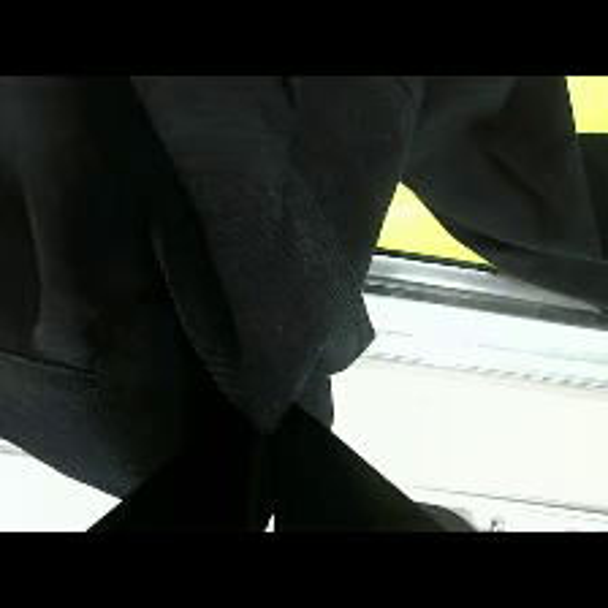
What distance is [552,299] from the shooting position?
345mm

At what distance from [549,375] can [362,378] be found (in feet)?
0.36

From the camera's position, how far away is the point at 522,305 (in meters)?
0.35

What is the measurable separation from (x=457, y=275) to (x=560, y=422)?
123 millimetres

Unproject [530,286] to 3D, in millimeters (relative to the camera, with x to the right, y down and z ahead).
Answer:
(146, -28, 342)

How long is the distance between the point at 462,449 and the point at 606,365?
9.8cm

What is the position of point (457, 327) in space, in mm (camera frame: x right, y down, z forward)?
(110, -6, 355)

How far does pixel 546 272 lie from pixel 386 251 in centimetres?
8.0

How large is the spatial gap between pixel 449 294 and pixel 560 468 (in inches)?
5.88

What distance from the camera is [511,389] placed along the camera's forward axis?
37.5cm

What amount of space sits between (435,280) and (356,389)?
3.28 inches

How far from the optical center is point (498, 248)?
1.005 feet

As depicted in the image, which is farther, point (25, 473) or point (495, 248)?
point (25, 473)

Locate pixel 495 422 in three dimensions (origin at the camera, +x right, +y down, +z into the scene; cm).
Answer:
(14.4, 5.3, 38.7)

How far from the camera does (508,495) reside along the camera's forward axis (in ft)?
1.36

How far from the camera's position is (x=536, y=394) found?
376 mm

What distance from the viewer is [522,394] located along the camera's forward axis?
377mm

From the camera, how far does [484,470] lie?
0.41 meters

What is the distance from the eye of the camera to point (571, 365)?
363 millimetres
